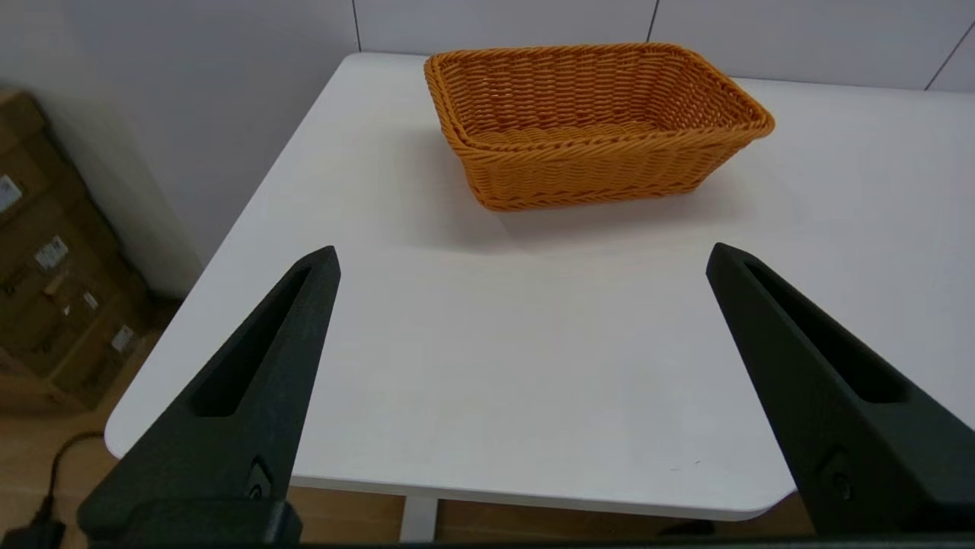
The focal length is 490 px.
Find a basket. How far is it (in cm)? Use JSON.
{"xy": [597, 122], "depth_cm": 58.3}
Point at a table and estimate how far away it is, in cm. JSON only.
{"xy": [534, 342], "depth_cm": 36.6}
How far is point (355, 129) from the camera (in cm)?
55.5
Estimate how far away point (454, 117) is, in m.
0.428
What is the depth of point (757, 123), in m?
0.434
